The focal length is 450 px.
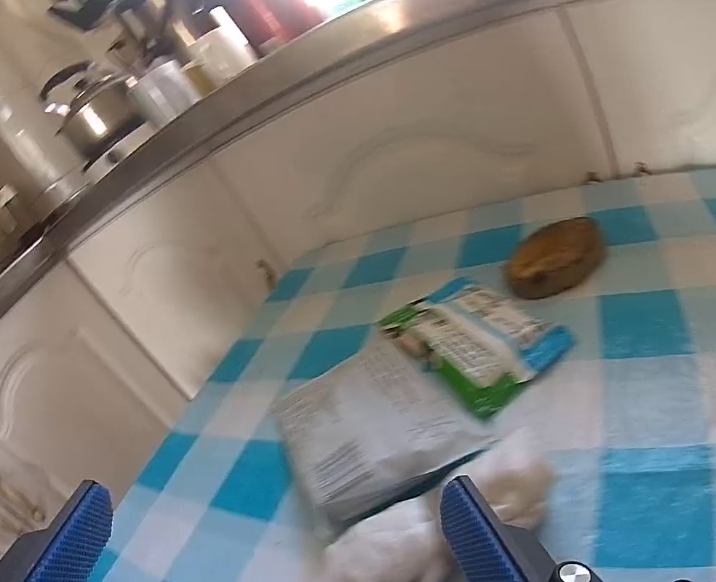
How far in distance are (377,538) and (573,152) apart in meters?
0.36

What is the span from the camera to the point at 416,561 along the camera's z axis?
0.457 ft

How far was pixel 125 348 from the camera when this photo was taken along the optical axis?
2.538 ft

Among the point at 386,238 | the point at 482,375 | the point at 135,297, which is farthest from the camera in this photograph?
the point at 135,297

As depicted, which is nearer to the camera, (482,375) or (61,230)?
(482,375)

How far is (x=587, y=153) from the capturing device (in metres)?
0.36

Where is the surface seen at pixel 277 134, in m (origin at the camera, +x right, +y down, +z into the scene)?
(-0.078, -0.166, 0.448)

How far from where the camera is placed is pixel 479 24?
0.32m

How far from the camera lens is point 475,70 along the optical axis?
1.152 feet

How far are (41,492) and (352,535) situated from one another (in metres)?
0.70

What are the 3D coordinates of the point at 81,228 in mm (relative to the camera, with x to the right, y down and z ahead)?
(-425, -115, 606)

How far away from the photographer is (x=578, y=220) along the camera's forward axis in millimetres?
305

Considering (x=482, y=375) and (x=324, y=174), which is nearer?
(x=482, y=375)

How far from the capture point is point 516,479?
147 mm

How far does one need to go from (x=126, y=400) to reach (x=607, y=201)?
821 mm

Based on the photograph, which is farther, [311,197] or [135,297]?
[135,297]

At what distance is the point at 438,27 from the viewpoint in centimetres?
32.9

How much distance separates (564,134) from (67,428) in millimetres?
829

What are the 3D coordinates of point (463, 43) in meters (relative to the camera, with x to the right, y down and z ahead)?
(0.098, -0.215, 0.339)

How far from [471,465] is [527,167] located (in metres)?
0.32

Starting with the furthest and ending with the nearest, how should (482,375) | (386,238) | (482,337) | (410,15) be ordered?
(386,238)
(410,15)
(482,337)
(482,375)

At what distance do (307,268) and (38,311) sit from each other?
512 mm

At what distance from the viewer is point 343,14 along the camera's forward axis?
33.3 centimetres
